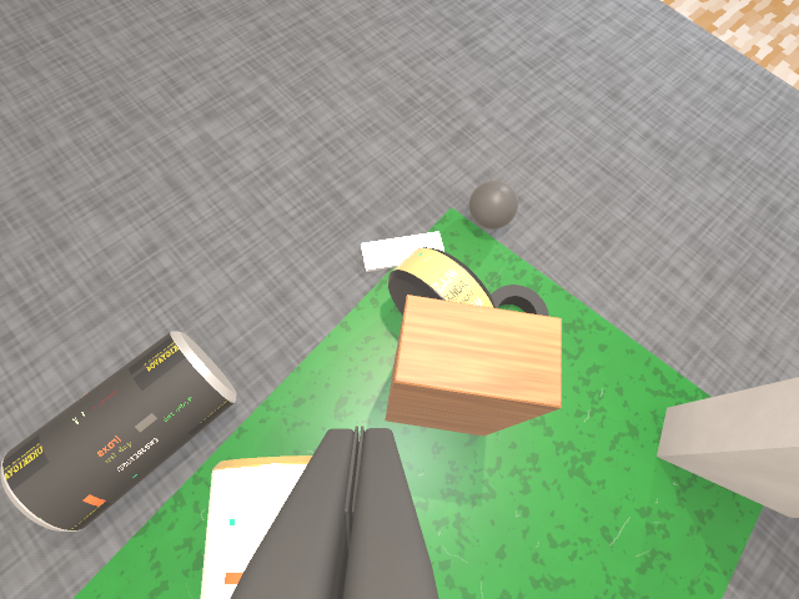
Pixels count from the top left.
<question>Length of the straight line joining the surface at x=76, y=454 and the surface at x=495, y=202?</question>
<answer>33.6 cm</answer>
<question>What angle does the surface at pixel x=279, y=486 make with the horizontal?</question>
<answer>16°</answer>
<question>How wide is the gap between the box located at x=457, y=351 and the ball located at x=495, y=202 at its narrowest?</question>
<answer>13.0 cm</answer>
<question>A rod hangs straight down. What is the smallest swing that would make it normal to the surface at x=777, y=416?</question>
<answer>90°</answer>
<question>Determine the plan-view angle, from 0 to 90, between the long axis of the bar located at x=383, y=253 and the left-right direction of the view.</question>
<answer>12°</answer>
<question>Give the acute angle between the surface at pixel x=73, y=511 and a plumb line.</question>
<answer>32°</answer>
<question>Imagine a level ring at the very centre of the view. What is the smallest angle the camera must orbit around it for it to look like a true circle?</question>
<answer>22°</answer>
